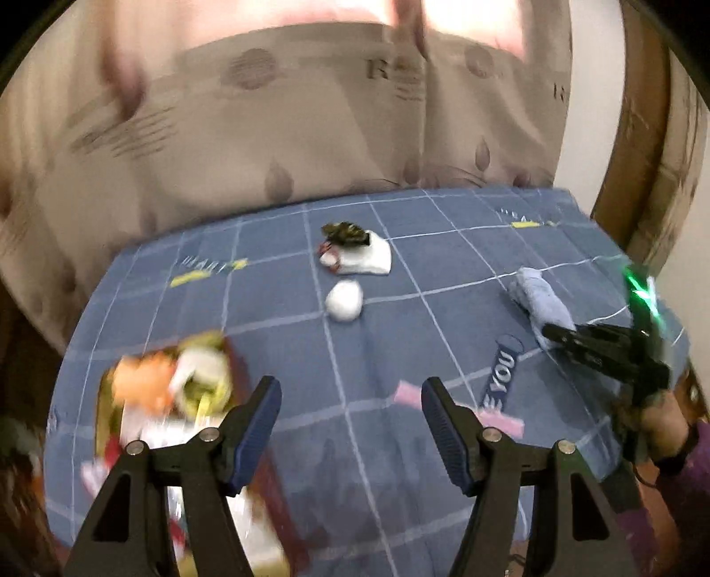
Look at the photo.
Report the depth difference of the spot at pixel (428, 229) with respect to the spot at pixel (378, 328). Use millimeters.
Roughly 132 mm.
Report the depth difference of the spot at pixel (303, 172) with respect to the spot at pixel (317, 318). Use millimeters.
Roughly 141 mm.
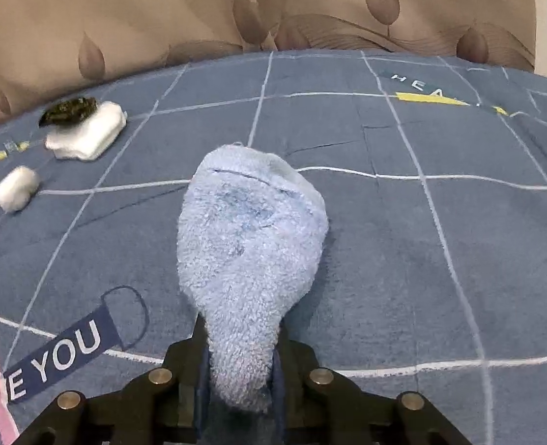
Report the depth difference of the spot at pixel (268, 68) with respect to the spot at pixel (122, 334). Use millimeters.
Roughly 208 mm.
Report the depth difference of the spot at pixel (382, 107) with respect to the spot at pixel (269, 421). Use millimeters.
Roughly 152 mm.
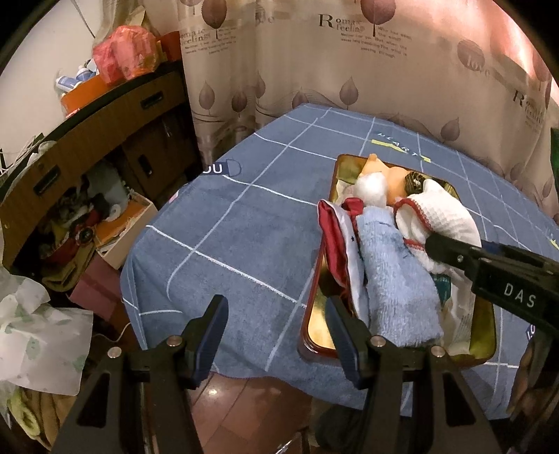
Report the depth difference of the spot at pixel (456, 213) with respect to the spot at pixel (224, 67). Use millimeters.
Roughly -346 mm.
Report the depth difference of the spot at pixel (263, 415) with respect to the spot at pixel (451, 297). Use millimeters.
Roughly 386 mm.
